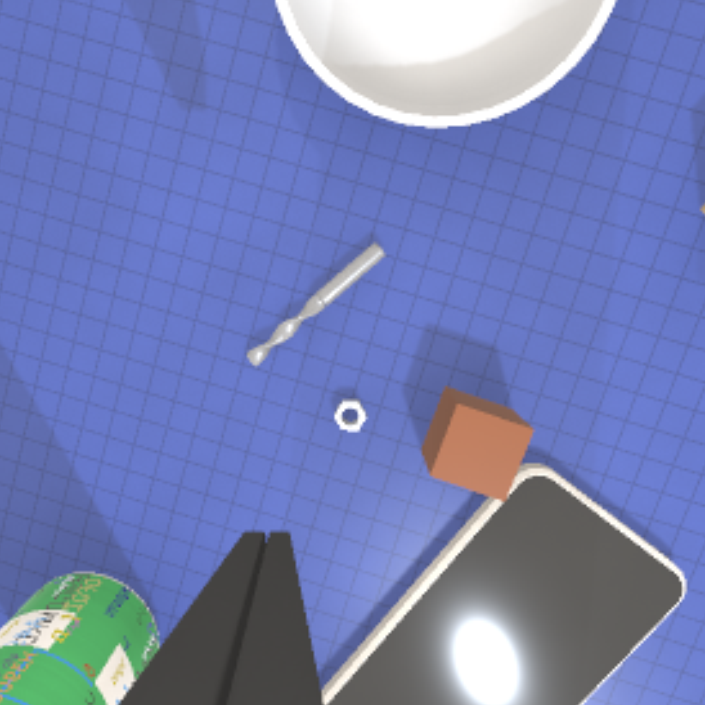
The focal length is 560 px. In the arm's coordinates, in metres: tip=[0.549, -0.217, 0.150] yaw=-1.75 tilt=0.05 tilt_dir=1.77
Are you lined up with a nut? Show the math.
Nut: at (351, 405)
Where the gripper would land: (315, 404)
Offset right in the picture ≈ 0.013 m
Offset up in the picture ≈ 0.001 m
Picture right, in the arm's axes = (cos(yaw), sin(yaw)) = (cos(-1.75), sin(-1.75)) = (-0.178, -0.984)
Picture up, in the arm's axes = (-sin(yaw), cos(yaw)) = (0.984, -0.178)
Move = offset right × picture right + offset up × picture up = 0.013 × (-0.178, -0.984) + 0.001 × (0.984, -0.178) = (-0.001, -0.013) m
Target = tip + move = (0.549, -0.217) + (-0.001, -0.013) = (0.548, -0.230) m
Distance to move = √((-0.001)² + (-0.013)²) = 0.013 m
Lined up (within 0.02 m)? 0.013 < 0.02, so yes
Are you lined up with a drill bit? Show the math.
Drill bit: at (320, 299)
Where the gripper would land: (315, 404)
Offset right in the picture ≈ 0.001 m
Offset up in the picture ≈ 0.038 m
Picture right, in the arm's axes = (cos(yaw), sin(yaw)) = (cos(-1.75), sin(-1.75)) = (-0.178, -0.984)
Picture up, in the arm's axes = (-sin(yaw), cos(yaw)) = (0.984, -0.178)
Move = offset right × picture right + offset up × picture up = 0.001 × (-0.178, -0.984) + 0.038 × (0.984, -0.178) = (0.037, -0.008) m
Target = tip + move = (0.549, -0.217) + (0.037, -0.008) = (0.586, -0.225) m
Distance to move = √(0.037² + (-0.008)²) = 0.038 m
Lined up (within 0.02 m)? 0.038 ≥ 0.02, so no
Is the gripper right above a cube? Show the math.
Cube: at (474, 443)
Where the gripper would land: (315, 404)
Offset right in the picture ≈ 0.051 m
Offset up in the picture ≈ -0.004 m
Picture right, in the arm's axes = (cos(yaw), sin(yaw)) = (cos(-1.75), sin(-1.75)) = (-0.178, -0.984)
Picture up, in the arm's axes = (-sin(yaw), cos(yaw)) = (0.984, -0.178)
Move = offset right × picture right + offset up × picture up = 0.051 × (-0.178, -0.984) + (-0.004) × (0.984, -0.178) = (-0.013, -0.049) m
Target = tip + move = (0.549, -0.217) + (-0.013, -0.049) = (0.536, -0.266) m
Distance to move = √((-0.013)² + (-0.049)²) = 0.051 m
Lined up (within 0.02 m)? 0.051 ≥ 0.02, so no
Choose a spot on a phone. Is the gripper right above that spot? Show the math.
Phone: at (492, 652)
Where the gripper would land: (315, 404)
Offset right in the picture ≈ 0.063 m
Offset up in the picture ≈ -0.085 m
Picture right, in the arm's axes = (cos(yaw), sin(yaw)) = (cos(-1.75), sin(-1.75)) = (-0.178, -0.984)
Picture up, in the arm's axes = (-sin(yaw), cos(yaw)) = (0.984, -0.178)
Move = offset right × picture right + offset up × picture up = 0.063 × (-0.178, -0.984) + (-0.085) × (0.984, -0.178) = (-0.095, -0.047) m
Target = tip + move = (0.549, -0.217) + (-0.095, -0.047) = (0.454, -0.264) m
Distance to move = √((-0.095)² + (-0.047)²) = 0.106 m
Lined up (within 0.02 m)? 0.106 ≥ 0.02, so no
